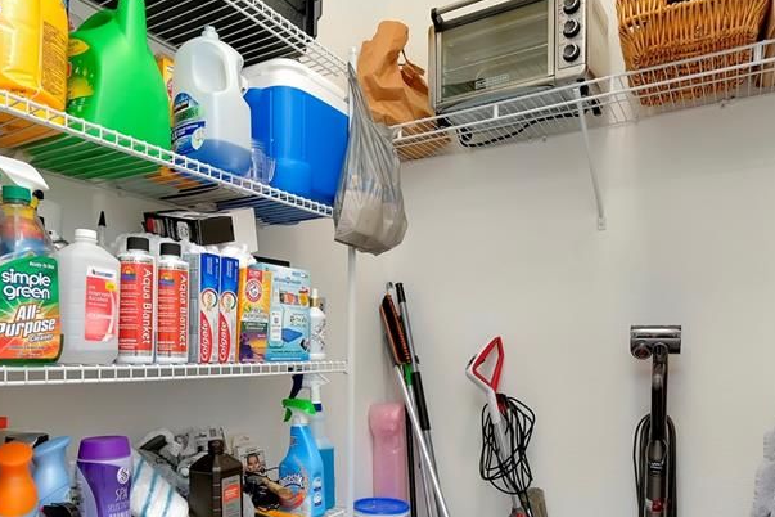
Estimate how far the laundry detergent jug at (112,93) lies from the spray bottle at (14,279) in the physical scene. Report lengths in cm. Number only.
31.6

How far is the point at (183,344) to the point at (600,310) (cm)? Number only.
106.3

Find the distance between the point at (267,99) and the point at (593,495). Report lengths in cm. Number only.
117.9

